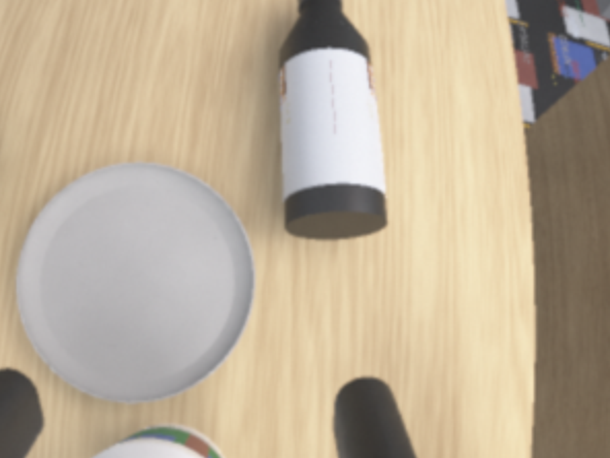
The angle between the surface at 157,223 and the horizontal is 0 deg.
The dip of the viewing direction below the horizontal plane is 72 deg.
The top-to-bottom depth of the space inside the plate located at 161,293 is 9 millimeters.
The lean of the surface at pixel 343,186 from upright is 87 deg.
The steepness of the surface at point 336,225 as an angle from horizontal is 90 deg.
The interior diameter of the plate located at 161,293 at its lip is 135 millimeters.
